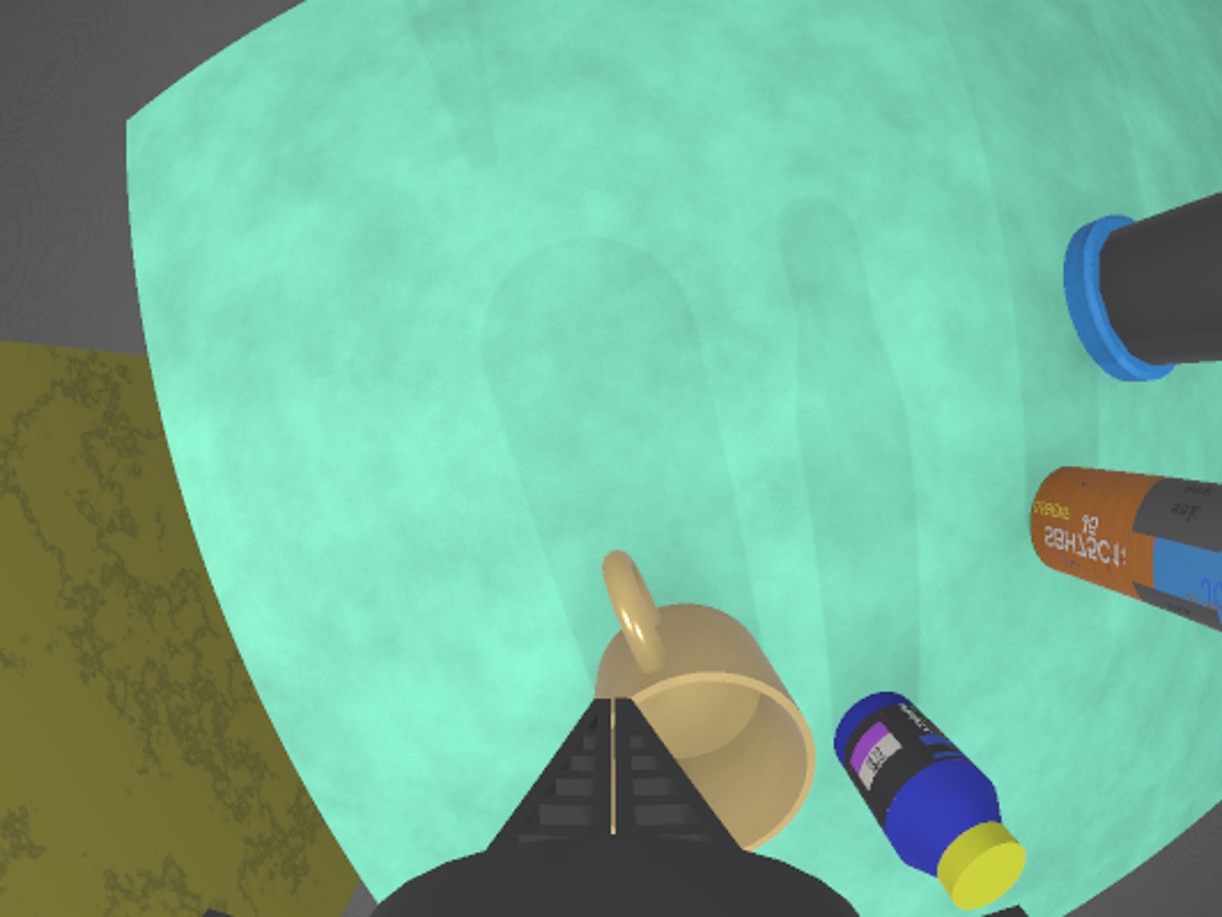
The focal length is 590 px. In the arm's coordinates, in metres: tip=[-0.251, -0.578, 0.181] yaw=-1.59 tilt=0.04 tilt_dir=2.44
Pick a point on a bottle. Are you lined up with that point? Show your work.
Bottle: pixel (929, 798)
Going straight down, the gripper lands at: (617, 609)
Error right in the image ≈ 0.112 m
Error up in the image ≈ -0.051 m
Image right, in the arm's axes = (cos(yaw), sin(yaw)) = (cos(-1.59), sin(-1.59)) = (-0.019, -1.000)
Image up, in the arm's axes = (-sin(yaw), cos(yaw)) = (1.000, -0.019)
Move = error right × image right + error up × image up = 0.112 × (-0.019, -1.000) + (-0.051) × (1.000, -0.019) = (-0.053, -0.111) m
New position = tip + move = (-0.251, -0.578) + (-0.053, -0.111) = (-0.304, -0.689) m
Length of the move = √((-0.053)² + (-0.111)²) = 0.123 m
Lined up (within 0.02 m)? 0.123 ≥ 0.02, so no
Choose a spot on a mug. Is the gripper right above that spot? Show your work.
Mug: pixel (708, 715)
Going straight down, the gripper lands at: (617, 609)
Error right in the image ≈ 0.040 m
Error up in the image ≈ -0.050 m
Image right, in the arm's axes = (cos(yaw), sin(yaw)) = (cos(-1.59), sin(-1.59)) = (-0.019, -1.000)
Image up, in the arm's axes = (-sin(yaw), cos(yaw)) = (1.000, -0.019)
Move = error right × image right + error up × image up = 0.040 × (-0.019, -1.000) + (-0.050) × (1.000, -0.019) = (-0.051, -0.039) m
New position = tip + move = (-0.251, -0.578) + (-0.051, -0.039) = (-0.302, -0.617) m
Length of the move = √((-0.051)² + (-0.039)²) = 0.064 m
Lined up (within 0.02 m)? 0.064 ≥ 0.02, so no
